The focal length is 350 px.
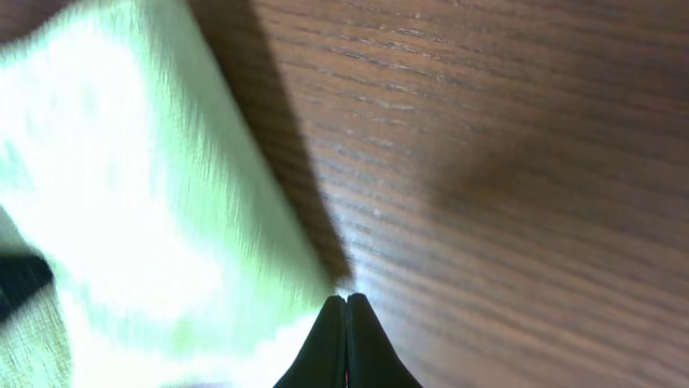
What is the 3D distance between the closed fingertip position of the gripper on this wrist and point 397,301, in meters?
0.048

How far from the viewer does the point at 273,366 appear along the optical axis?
0.513 feet

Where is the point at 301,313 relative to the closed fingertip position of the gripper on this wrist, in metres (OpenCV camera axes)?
(-0.016, 0.015, 0.050)

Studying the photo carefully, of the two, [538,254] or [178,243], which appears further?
[178,243]

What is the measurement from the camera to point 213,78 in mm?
140

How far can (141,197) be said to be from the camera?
0.152 meters

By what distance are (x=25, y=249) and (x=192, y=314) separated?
103 mm

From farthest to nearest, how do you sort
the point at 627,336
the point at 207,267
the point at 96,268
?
the point at 96,268, the point at 207,267, the point at 627,336

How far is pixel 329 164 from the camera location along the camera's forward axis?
0.445 feet

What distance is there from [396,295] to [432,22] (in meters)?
0.100

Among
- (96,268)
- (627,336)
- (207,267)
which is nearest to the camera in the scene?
(627,336)

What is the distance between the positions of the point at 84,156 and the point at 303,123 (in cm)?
10.4

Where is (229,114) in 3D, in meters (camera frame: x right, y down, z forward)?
(-0.045, -0.031, 0.141)

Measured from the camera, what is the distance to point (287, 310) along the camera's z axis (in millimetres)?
146

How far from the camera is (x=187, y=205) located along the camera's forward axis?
0.479ft

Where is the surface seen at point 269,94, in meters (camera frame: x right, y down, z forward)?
(-0.028, -0.039, 0.138)

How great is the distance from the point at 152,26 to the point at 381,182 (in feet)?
0.348

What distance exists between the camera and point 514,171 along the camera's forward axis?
0.117m

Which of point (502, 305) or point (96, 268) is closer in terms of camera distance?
point (502, 305)

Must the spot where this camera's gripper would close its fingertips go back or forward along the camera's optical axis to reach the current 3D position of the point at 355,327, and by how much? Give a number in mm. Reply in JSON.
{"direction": "back", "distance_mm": 22}

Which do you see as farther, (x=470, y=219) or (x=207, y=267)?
(x=207, y=267)

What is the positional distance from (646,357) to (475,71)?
0.110 m

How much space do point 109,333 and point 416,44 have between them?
20.2 centimetres

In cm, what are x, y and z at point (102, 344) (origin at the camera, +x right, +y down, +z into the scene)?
(-12.7, 8.1, 18.4)

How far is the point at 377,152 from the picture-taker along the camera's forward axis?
130mm

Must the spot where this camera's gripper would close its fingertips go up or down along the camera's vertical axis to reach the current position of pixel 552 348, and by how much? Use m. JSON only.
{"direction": "down", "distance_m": 0.021}

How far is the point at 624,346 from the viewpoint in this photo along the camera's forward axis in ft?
0.381
